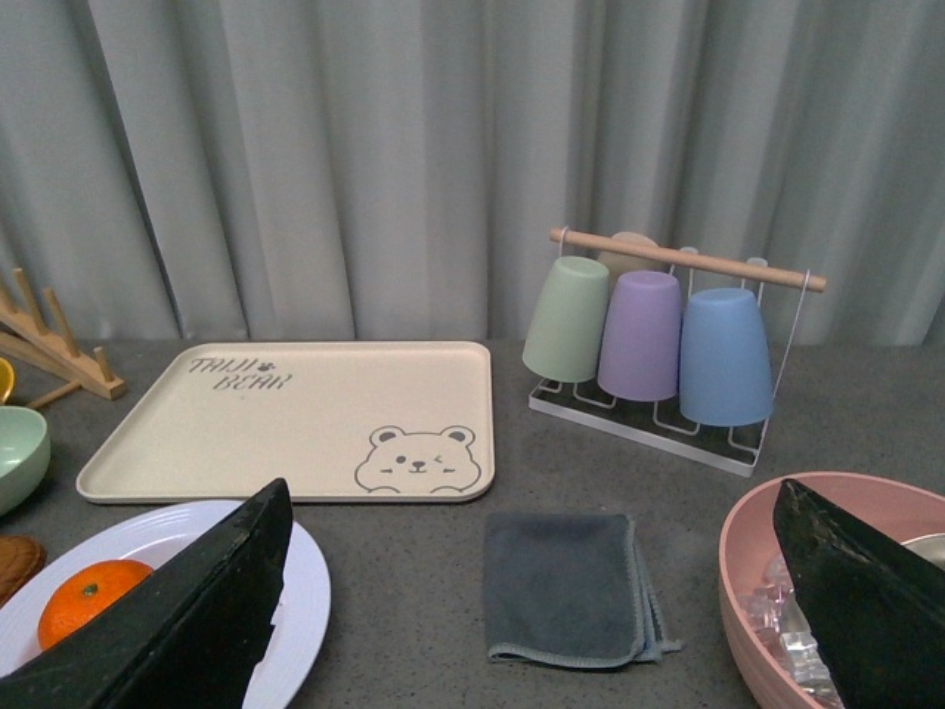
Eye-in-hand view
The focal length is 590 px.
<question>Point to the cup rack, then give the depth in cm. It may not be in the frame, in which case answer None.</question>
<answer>column 644, row 429, 59.6 cm</answer>
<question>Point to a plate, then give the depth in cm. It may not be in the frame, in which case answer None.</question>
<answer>column 301, row 590, 40.3 cm</answer>
